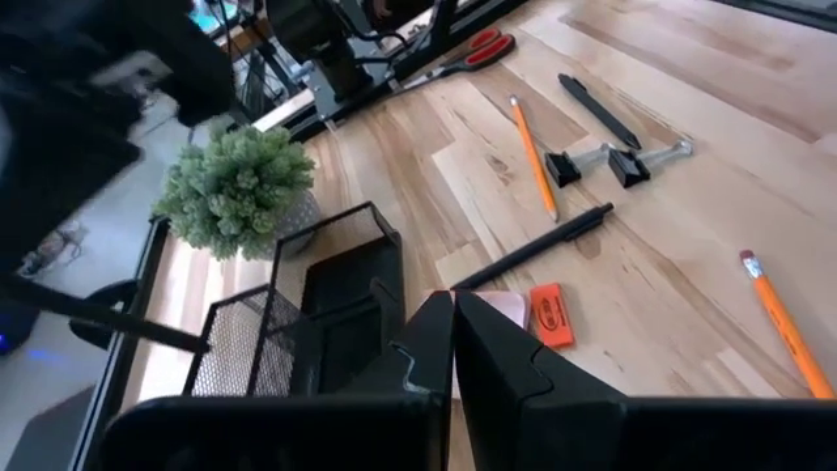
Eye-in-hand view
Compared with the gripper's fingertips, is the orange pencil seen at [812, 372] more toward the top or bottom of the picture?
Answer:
The orange pencil seen at [812, 372] is nearer the bottom of the picture than the gripper's fingertips.
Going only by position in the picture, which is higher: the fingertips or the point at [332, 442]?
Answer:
In the picture, the fingertips appear higher than the point at [332, 442].
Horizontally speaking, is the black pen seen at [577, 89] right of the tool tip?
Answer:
yes
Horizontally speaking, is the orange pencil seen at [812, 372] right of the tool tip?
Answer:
yes
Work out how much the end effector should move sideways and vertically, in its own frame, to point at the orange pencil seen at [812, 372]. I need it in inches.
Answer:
Go 7.1 inches right and 2.9 inches down.
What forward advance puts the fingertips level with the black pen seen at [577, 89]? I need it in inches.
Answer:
It's 13.6 inches.
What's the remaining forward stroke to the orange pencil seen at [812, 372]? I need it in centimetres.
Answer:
Close to 7.3 centimetres.
